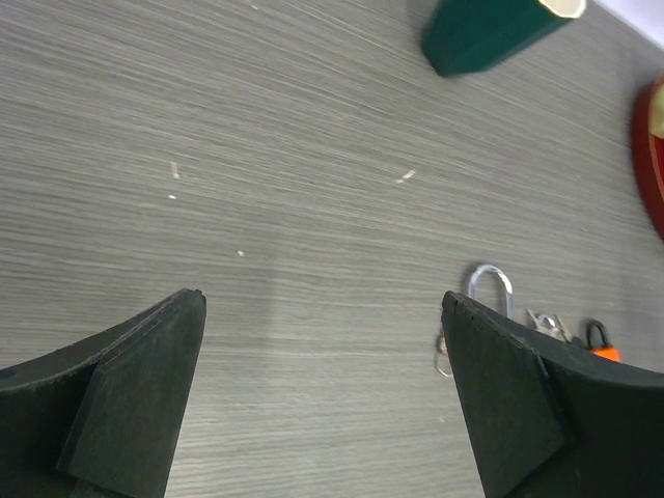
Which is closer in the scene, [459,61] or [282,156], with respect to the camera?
[282,156]

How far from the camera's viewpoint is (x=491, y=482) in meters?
0.11

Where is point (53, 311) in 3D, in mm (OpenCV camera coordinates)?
(-150, 32, 216)

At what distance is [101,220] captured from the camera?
0.766ft

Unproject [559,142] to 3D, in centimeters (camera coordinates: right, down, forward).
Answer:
(25.9, -12.4, 46.1)

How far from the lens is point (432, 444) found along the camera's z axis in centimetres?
32.0

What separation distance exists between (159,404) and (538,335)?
100mm

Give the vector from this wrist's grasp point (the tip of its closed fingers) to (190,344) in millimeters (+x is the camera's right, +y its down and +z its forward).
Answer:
(-43, 12, -17)

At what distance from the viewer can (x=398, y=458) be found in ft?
1.00

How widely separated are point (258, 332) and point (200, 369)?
0.04 metres

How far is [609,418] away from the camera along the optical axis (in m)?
0.06

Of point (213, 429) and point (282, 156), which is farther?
point (282, 156)

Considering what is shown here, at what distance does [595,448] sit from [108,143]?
0.27 m

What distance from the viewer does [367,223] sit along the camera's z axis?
320 mm

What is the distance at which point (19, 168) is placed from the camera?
0.22m

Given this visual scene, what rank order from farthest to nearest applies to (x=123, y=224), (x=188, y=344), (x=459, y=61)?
(x=459, y=61), (x=123, y=224), (x=188, y=344)

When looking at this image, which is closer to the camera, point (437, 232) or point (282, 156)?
point (282, 156)

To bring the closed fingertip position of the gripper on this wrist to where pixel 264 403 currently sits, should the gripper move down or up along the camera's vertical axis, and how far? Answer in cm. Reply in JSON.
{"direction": "down", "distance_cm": 8.0}

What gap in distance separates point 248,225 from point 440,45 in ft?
0.78

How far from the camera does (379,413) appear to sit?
0.30 m

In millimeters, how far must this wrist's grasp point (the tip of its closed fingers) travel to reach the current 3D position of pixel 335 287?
150

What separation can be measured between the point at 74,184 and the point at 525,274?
38.3 cm

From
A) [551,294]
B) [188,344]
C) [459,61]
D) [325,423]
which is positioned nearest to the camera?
[188,344]

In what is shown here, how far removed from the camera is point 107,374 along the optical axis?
0.08 metres

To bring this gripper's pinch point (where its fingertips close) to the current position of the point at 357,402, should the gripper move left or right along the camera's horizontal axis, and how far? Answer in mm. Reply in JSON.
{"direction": "right", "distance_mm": 21}

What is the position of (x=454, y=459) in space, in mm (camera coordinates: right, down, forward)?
(99, 169, 328)

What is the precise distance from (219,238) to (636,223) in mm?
527
